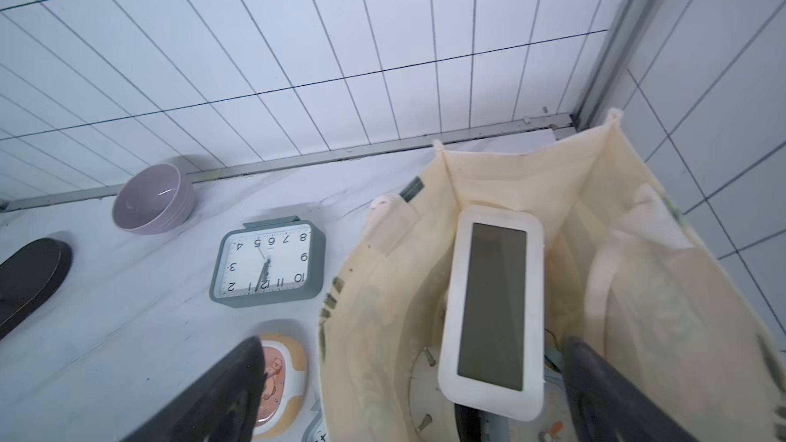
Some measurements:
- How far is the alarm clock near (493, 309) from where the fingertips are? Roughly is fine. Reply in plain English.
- I estimate 14 cm.
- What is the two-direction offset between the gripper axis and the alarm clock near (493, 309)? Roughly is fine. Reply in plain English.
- Go 6 cm to the right and 9 cm down.
